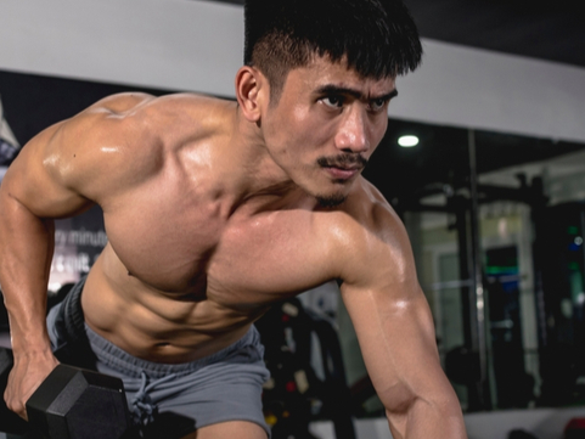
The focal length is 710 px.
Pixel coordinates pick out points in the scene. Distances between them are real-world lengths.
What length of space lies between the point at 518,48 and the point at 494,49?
0.56 ft

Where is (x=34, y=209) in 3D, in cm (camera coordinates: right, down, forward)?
(-59, -2, 157)

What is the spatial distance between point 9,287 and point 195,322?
432 mm

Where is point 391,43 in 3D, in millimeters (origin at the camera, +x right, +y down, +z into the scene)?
(162, -293, 1196)

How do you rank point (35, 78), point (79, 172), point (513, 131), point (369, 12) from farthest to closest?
point (513, 131), point (35, 78), point (79, 172), point (369, 12)

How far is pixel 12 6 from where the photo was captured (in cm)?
377

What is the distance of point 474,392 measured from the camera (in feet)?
16.2

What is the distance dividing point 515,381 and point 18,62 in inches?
154

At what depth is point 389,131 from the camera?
486cm

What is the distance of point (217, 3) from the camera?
173 inches

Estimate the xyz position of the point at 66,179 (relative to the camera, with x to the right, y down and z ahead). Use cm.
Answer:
(-49, -9, 150)

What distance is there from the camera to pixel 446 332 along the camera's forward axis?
531 cm

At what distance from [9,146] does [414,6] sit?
2.61 meters

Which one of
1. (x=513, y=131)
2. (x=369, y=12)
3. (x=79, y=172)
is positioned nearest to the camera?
(x=369, y=12)

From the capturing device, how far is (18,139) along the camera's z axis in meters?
3.70

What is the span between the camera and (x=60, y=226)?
12.3 feet

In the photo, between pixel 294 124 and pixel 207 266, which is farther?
pixel 207 266

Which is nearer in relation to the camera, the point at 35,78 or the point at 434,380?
the point at 434,380

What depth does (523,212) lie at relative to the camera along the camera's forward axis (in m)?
5.70

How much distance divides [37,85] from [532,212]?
12.7ft

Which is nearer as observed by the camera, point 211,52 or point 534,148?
point 211,52

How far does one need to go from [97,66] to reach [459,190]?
275cm

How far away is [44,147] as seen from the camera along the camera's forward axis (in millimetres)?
1552
